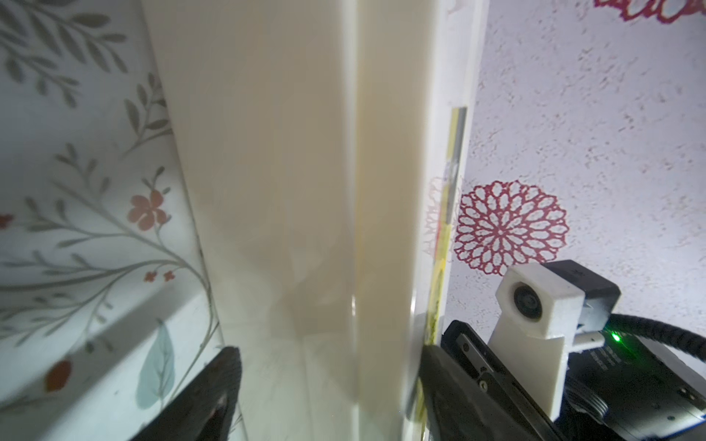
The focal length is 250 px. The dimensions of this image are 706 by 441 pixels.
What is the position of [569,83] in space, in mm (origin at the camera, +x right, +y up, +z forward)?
(291, 157, 305)

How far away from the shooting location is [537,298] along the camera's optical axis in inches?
5.75

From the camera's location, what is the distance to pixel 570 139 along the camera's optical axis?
0.326 m

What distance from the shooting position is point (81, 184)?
74mm

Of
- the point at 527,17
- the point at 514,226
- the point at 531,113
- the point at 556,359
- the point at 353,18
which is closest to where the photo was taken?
the point at 353,18

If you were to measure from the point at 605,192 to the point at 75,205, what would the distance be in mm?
513

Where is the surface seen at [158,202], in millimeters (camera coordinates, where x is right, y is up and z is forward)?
(-68, 6, 95)

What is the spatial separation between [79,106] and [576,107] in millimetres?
460

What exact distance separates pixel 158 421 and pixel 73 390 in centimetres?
4.4

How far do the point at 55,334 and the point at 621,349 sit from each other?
0.230 m

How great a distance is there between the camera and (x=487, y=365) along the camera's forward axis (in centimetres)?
18.7

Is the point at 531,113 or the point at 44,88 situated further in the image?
the point at 531,113

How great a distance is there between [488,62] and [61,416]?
0.462 m

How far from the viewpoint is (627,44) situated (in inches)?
10.82

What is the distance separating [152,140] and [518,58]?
41.2cm

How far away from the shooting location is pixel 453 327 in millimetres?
208

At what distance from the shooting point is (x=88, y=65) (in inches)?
2.83

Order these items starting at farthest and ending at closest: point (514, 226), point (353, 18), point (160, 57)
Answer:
1. point (514, 226)
2. point (160, 57)
3. point (353, 18)

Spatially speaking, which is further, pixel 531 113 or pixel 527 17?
pixel 531 113

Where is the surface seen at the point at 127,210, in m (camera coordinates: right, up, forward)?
(-0.072, 0.003, 0.086)

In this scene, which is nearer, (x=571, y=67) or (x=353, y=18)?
(x=353, y=18)

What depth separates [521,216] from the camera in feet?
1.280

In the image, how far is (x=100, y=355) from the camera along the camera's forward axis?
8.4 cm
